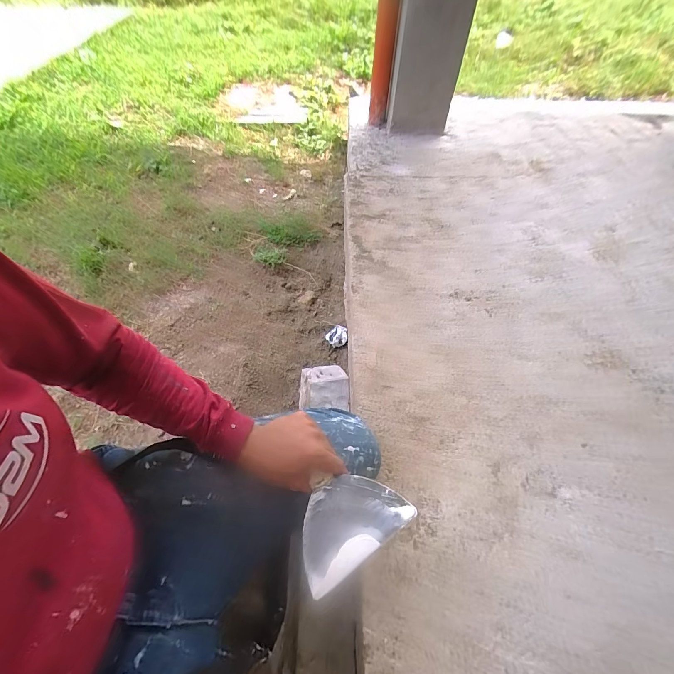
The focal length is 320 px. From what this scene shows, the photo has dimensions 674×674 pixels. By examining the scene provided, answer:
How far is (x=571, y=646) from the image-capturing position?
0.45 m

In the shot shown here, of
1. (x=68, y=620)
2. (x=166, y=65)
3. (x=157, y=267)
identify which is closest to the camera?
(x=68, y=620)

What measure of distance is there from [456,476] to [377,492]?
0.25m

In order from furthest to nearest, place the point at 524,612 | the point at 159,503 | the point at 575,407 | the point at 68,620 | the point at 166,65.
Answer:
the point at 166,65 → the point at 575,407 → the point at 524,612 → the point at 159,503 → the point at 68,620

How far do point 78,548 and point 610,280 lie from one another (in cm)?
124.5

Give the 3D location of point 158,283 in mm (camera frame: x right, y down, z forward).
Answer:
(-604, -180, 1090)

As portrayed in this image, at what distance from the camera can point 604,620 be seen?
46.8 centimetres

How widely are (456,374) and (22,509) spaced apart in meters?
0.69

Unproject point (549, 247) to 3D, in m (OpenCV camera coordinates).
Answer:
(0.670, -0.281, 1.017)

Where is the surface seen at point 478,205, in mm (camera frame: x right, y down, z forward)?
(512, -476, 1165)

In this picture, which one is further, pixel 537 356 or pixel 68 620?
pixel 537 356

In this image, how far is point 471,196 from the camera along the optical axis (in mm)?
1210

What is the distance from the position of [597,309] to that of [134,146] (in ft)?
6.59

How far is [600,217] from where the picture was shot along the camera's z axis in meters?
1.15

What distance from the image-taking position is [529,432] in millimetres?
640

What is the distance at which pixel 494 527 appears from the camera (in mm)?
539

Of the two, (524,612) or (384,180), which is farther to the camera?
(384,180)

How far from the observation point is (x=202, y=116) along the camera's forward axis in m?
1.69

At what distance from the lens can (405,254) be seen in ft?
3.14

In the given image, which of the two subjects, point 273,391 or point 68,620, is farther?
point 273,391

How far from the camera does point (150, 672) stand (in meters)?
0.32

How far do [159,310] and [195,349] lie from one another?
0.718 feet

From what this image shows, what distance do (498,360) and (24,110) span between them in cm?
252.1
